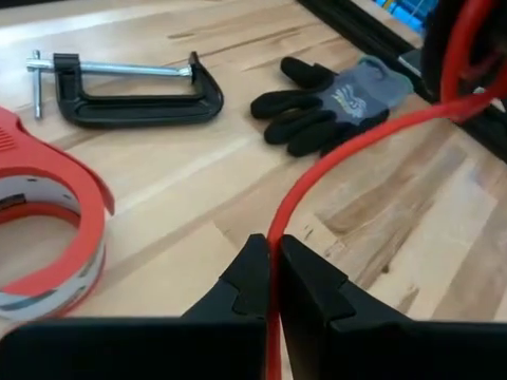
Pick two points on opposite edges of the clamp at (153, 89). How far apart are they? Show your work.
Physical size ≈ 17.0 cm
Edges: (34, 89), (221, 90)
Size in pixels = √((221 − 34)² + (90 − 89)²) = 187 px
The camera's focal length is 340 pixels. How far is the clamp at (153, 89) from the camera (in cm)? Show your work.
Depth = focal length × physical size / size in pixels = 340 × 17.0 / 187 = 30.9 cm
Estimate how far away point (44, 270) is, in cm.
17.0
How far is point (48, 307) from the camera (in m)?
0.191
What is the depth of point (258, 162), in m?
0.327
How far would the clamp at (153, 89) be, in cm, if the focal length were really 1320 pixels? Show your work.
Depth = focal length × physical size / size in pixels = 1320 × 17.0 / 187 = 120.0 cm
